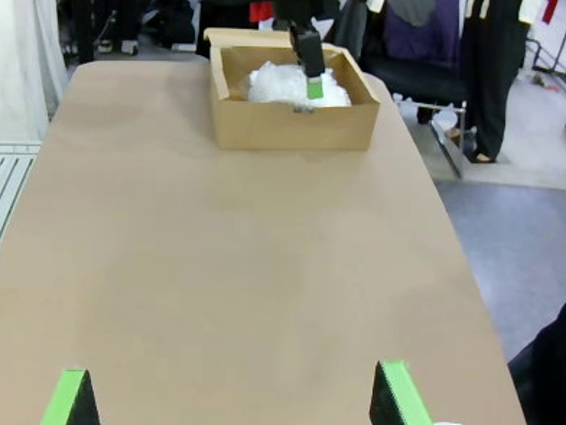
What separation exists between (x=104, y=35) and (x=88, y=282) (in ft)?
8.958

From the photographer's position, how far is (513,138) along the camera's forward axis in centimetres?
280.1

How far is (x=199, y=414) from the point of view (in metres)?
0.462

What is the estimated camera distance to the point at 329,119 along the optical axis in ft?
2.537

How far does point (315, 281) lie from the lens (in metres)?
0.609

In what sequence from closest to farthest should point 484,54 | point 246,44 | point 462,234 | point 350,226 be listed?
point 350,226
point 246,44
point 462,234
point 484,54

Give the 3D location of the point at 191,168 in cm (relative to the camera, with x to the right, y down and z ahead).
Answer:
(-12.9, -6.3, 73.4)

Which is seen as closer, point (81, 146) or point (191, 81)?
point (81, 146)

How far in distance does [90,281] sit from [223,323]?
15.9 cm

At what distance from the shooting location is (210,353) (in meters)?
0.516

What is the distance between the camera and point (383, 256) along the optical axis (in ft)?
2.145

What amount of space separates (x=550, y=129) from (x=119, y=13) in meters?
2.691

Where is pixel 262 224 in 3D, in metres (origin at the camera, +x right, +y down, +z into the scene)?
(-0.026, 0.015, 0.667)

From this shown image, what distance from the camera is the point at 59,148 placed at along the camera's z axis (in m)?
0.735

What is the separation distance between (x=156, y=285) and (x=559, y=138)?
3.018 metres

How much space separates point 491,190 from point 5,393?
2337mm

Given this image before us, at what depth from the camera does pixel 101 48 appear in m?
2.875

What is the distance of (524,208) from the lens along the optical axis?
7.586 ft

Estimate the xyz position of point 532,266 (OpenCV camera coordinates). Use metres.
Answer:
(1.045, 0.216, 2.028)

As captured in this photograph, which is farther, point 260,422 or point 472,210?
point 472,210

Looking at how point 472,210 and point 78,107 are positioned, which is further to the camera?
point 472,210

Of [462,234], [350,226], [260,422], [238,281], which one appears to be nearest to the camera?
[260,422]

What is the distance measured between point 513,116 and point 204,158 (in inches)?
108.94
